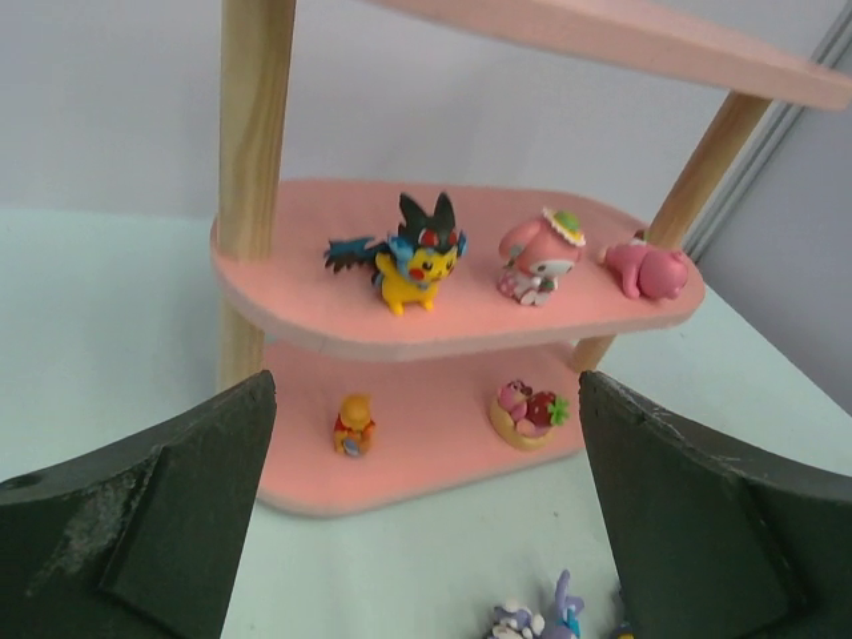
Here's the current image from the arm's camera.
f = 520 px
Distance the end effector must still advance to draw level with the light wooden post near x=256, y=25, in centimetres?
The light wooden post near x=256, y=25 is 14.9 centimetres ahead.
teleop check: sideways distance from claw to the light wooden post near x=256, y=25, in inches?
2.7 inches to the left, more or less.
